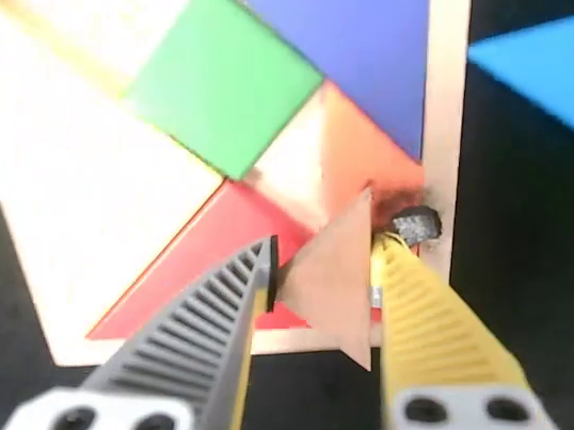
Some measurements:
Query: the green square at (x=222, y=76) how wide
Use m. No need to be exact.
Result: ~0.04m.
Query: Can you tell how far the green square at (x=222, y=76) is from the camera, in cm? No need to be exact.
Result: ~12cm.
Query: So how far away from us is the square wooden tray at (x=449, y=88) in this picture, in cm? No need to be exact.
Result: ~12cm.
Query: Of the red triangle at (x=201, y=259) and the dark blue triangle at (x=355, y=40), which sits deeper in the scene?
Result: The red triangle.
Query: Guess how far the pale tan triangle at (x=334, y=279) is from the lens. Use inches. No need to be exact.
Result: ~4in.
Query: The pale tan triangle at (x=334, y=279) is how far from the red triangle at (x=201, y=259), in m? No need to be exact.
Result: ~0.05m.
